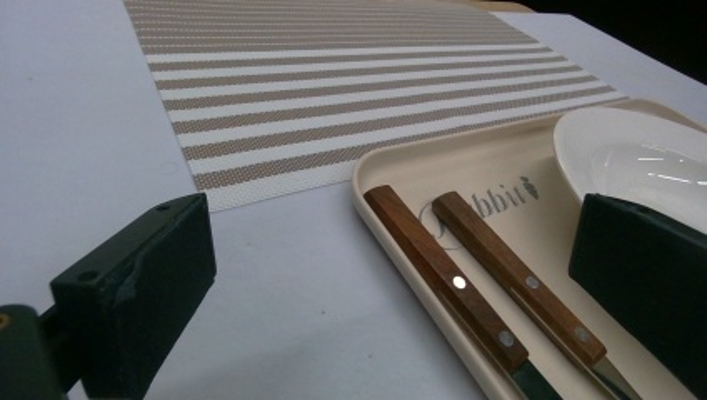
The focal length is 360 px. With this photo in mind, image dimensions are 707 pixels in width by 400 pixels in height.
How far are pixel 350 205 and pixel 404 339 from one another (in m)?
0.07

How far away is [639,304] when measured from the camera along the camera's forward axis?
0.256ft

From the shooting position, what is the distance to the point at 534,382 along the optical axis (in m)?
0.14

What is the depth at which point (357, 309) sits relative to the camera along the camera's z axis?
151 mm

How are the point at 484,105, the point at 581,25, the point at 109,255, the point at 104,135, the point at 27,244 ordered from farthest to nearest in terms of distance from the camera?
the point at 581,25
the point at 484,105
the point at 104,135
the point at 27,244
the point at 109,255

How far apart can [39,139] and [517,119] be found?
0.32 meters

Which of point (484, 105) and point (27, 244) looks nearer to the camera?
point (27, 244)

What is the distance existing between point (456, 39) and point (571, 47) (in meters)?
0.20

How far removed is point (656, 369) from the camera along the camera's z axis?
16.0 centimetres

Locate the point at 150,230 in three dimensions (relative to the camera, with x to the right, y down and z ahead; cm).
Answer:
(-4.0, 0.6, 7.0)

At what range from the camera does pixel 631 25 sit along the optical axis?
0.97 meters

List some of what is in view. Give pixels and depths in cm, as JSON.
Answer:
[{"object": "striped placemat", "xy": [350, 92], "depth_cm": 27.1}, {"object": "knife", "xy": [446, 284], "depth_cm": 15.2}, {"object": "fork", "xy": [519, 289], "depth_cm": 16.4}]

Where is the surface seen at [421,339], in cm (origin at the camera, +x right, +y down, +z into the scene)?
(2.8, 5.7, 14.7)

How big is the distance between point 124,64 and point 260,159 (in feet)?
0.40

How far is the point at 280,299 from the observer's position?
0.15 metres

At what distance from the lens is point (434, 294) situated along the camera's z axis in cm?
14.9

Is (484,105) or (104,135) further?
(484,105)

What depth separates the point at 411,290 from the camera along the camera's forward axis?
0.531 ft
